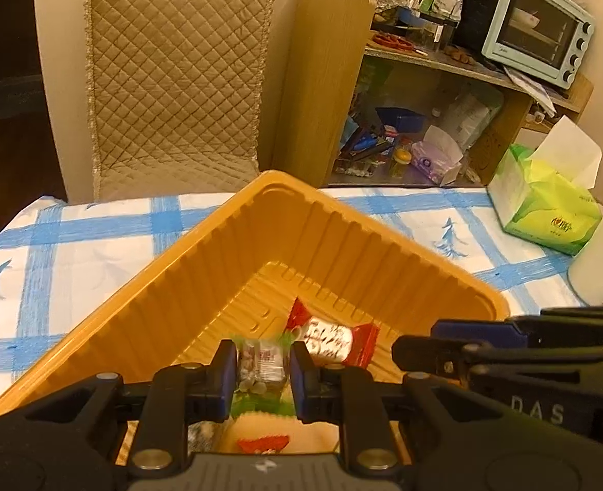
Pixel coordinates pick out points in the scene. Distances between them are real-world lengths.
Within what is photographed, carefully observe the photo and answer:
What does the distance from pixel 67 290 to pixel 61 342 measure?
0.11 metres

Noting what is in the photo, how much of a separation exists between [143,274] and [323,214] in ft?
0.45

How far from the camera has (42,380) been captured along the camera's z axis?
0.490 ft

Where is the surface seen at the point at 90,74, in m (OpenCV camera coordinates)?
(-0.459, -0.385, 0.699)

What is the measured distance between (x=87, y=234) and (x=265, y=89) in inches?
37.35

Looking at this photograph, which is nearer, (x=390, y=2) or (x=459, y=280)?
(x=459, y=280)

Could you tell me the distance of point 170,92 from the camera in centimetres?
81.5

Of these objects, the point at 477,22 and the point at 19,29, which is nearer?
the point at 477,22

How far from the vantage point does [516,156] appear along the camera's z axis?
1.374 feet

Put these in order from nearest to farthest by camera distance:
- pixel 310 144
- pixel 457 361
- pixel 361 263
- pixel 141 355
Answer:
pixel 457 361 < pixel 141 355 < pixel 361 263 < pixel 310 144

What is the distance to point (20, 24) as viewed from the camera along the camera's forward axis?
1703mm

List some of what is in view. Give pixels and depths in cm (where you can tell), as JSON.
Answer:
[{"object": "orange tray", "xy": [110, 320], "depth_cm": 18.3}, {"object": "green tissue box", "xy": [547, 207], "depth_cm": 38.6}, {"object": "small clear-and-green wrapped candy", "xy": [262, 359]}]

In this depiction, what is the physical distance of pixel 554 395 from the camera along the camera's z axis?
0.09 meters

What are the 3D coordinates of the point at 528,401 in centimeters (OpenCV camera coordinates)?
(7.4, 4.9, 10.1)

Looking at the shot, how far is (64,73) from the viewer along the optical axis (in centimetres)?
86.2

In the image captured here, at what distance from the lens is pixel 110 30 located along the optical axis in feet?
2.15

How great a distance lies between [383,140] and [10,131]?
76.76 inches

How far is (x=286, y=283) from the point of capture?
30.5 centimetres
